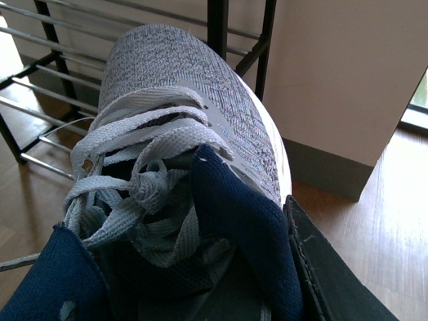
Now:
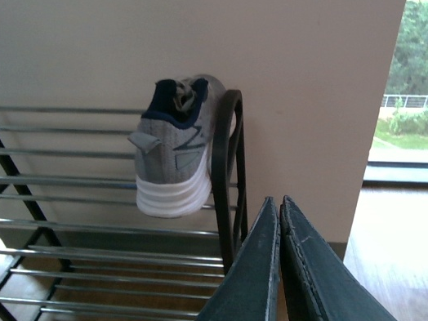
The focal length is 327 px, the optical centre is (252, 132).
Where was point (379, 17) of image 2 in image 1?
out of view
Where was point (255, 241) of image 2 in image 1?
on the gripper
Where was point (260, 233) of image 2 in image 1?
on the gripper
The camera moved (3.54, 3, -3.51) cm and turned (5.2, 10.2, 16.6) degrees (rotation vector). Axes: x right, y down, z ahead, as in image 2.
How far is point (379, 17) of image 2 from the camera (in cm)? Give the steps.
Same point in image 1: out of view, so can't triangulate
Depth ≈ 48.9 cm
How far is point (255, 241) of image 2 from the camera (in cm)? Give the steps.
Same point in image 1: it moves with the camera, so can't triangulate
Depth ≈ 7.7 cm
